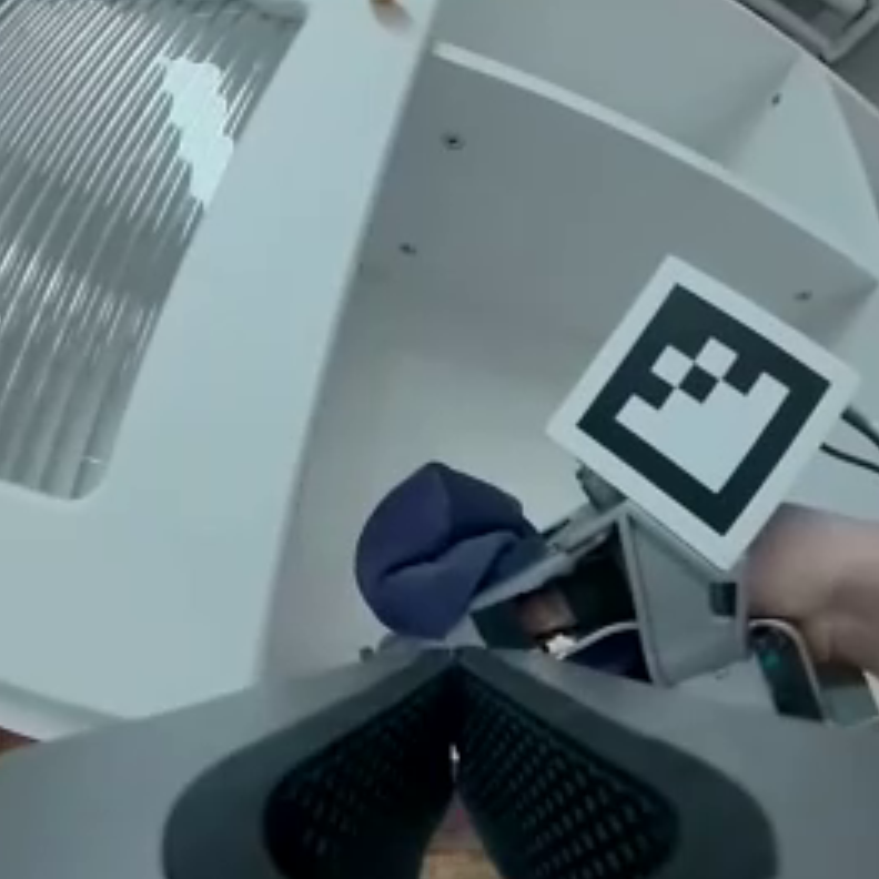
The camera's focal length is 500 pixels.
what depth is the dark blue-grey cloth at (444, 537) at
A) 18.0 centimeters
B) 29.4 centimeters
A

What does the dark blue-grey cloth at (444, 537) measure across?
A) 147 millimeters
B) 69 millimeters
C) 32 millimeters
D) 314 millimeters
B

